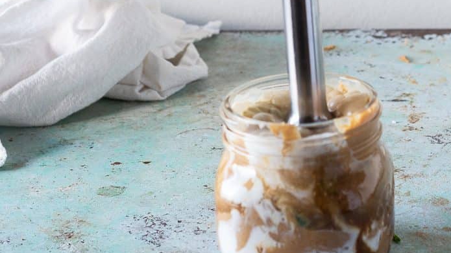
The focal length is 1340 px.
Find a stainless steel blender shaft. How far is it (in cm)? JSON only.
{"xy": [301, 13], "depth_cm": 70.9}
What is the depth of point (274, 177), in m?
0.705
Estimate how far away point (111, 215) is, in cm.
80.8
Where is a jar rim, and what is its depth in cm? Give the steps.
Position in the image: (309, 129)
Opposite edges: (220, 107), (381, 108)
Apparent span = √((381 - 220)² + (108 - 107)²) = 161 px
True span ≈ 8.7 cm
Depth = focal length × true span / apparent span = 1340 × 8.7 / 161 = 72.4 cm
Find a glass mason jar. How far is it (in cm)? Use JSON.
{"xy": [304, 187], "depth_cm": 69.9}
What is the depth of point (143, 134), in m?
0.949
